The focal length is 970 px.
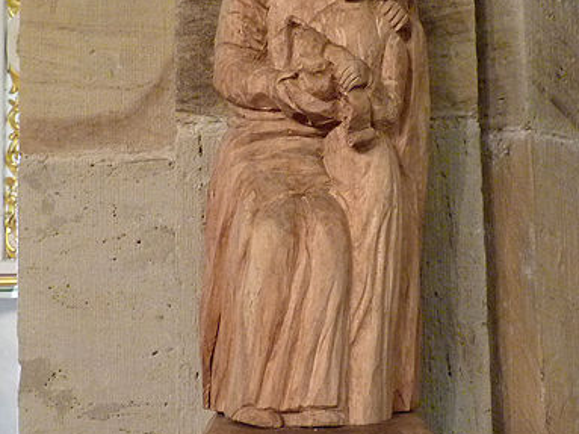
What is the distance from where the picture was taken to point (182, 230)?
2.12 metres

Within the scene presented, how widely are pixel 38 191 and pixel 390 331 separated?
100 cm

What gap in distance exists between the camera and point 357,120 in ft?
5.19

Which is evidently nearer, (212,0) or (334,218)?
(334,218)

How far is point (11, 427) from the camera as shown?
4.93 metres

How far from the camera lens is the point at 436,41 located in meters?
2.08

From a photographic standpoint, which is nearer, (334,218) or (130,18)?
(334,218)

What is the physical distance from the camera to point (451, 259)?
2024 millimetres

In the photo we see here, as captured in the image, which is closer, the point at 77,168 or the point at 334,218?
the point at 334,218

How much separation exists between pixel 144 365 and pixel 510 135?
0.95m

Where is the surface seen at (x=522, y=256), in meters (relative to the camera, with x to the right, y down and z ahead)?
(0.49, 0.08, 2.04)

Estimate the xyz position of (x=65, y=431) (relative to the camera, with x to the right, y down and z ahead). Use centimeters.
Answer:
(-49, 47, 215)

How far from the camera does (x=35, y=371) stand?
2.16 metres

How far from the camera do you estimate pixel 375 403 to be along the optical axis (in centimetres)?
153

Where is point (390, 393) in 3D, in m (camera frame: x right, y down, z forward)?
(0.16, 0.29, 1.57)

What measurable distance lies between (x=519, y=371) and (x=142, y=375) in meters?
0.81

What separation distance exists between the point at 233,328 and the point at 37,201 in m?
0.82

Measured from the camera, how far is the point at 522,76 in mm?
2108

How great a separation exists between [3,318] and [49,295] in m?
2.98

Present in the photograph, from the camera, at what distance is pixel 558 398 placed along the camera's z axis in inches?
79.3

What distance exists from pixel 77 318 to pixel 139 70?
0.58 m
